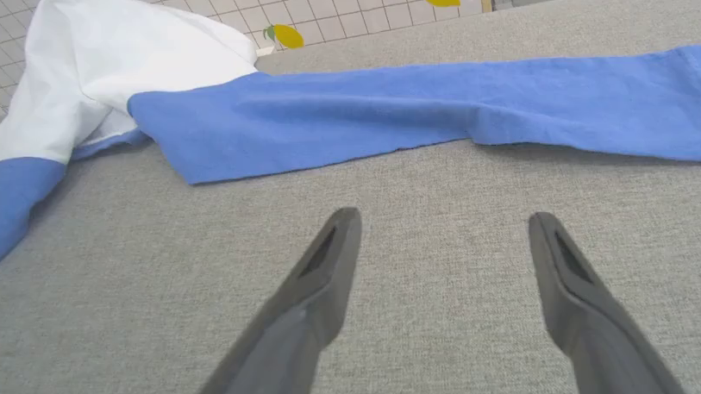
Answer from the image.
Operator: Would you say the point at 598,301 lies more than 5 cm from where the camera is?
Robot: Yes.
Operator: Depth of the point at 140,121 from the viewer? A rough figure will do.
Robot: About 32 cm from the camera.
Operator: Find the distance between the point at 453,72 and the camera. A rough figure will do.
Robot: It's 29 cm away.
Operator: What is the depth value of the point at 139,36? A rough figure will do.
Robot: It's 39 cm away.
